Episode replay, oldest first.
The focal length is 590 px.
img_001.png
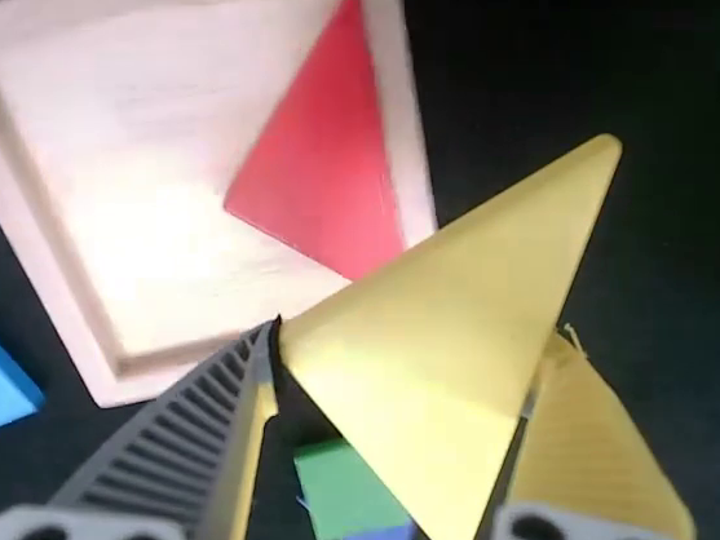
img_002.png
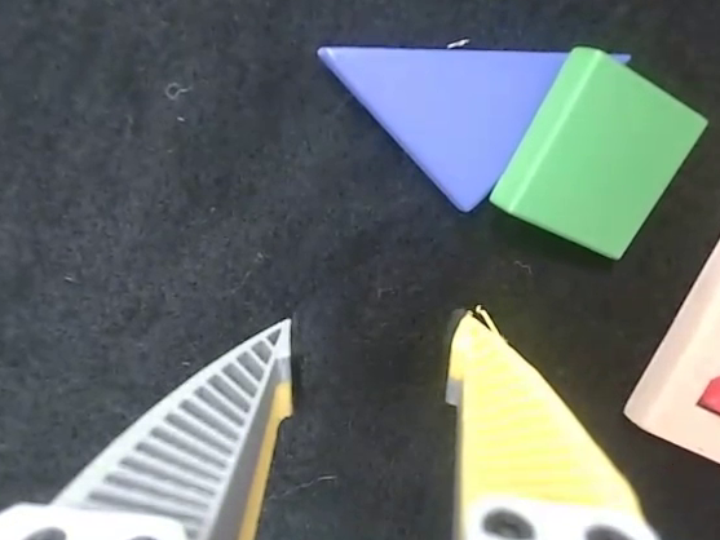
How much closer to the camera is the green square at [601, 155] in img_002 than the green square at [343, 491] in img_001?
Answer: 9.3 cm
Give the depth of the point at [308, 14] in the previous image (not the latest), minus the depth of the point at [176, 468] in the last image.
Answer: 5.6 cm
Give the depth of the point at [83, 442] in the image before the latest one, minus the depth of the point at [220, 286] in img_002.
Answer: 6.8 cm
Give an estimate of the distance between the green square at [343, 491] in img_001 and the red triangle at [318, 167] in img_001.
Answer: Around 12.1 cm
